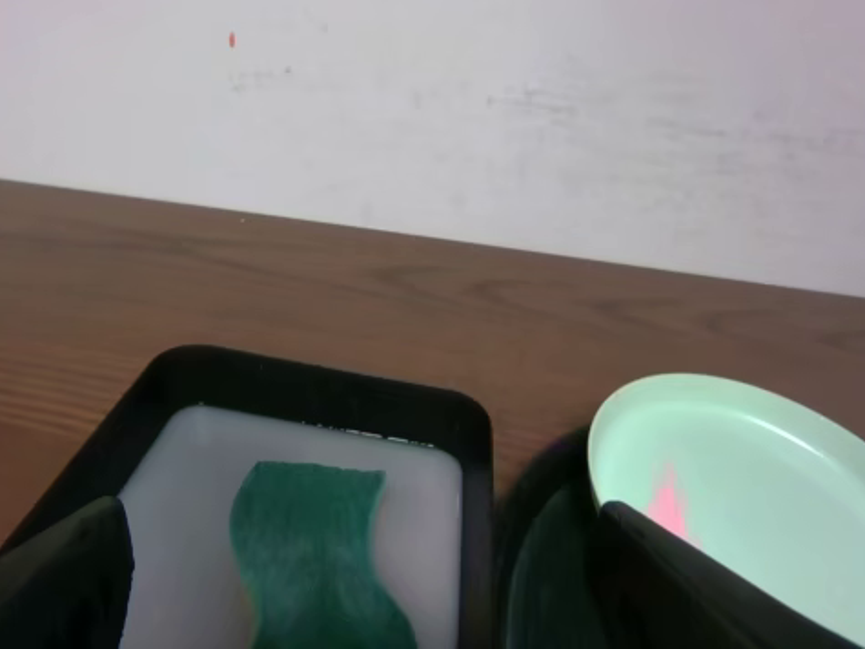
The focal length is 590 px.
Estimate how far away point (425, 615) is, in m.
0.257
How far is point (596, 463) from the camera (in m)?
0.312
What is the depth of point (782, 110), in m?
0.511
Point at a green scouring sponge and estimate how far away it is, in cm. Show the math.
Pixel: (306, 504)
Edge pixels: (241, 573), (370, 548)
Span in the image = √((370 - 241)² + (573 - 548)²) = 131 px
Physical span ≈ 5.4 cm
Depth = focal length · physical span / span in the image = 590 · 5.4 / 131 = 24.3 cm
